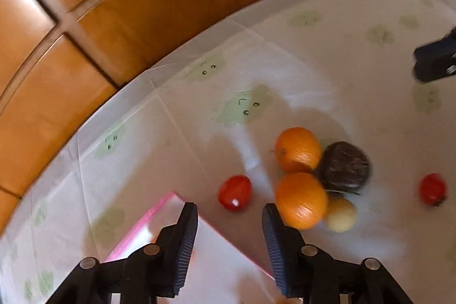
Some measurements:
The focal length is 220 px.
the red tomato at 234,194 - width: 3 centimetres.
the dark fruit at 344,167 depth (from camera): 15 centimetres.
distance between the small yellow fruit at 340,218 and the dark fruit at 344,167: 4 centimetres.
